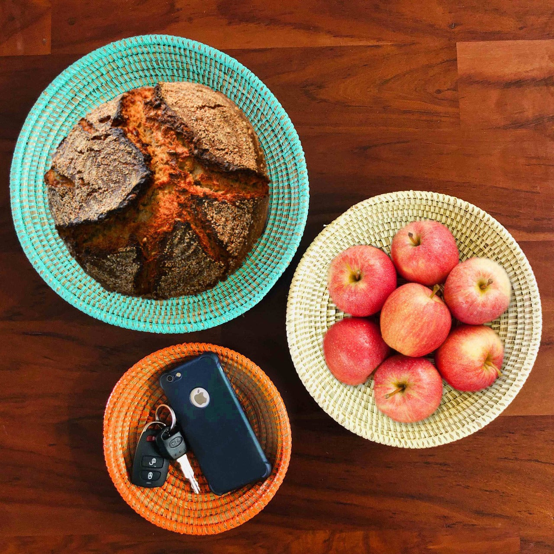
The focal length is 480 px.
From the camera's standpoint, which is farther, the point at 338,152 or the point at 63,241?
the point at 338,152

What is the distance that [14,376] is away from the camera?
0.86 meters

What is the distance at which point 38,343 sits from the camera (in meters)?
0.85

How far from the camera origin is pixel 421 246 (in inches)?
26.9

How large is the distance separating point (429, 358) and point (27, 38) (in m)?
0.88

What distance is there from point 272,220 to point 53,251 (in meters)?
0.34

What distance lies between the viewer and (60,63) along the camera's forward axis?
2.76 ft

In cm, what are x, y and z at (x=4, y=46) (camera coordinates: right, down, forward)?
(-48, -41, 84)

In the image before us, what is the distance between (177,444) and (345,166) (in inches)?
21.6

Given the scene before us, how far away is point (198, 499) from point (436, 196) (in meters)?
0.63

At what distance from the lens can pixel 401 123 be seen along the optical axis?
2.74 ft

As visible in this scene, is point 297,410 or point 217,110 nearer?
point 217,110

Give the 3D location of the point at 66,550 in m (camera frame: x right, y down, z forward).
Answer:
(-0.38, 0.50, 0.87)

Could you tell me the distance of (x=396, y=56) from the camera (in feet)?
2.74

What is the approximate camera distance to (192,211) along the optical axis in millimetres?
624

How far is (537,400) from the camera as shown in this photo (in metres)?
0.84

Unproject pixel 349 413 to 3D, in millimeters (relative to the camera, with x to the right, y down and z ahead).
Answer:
(113, 213, 746)

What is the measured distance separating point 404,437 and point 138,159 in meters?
0.56

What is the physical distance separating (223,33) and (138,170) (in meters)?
0.39

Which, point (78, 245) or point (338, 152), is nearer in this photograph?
point (78, 245)

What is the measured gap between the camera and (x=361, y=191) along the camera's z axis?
2.74 ft
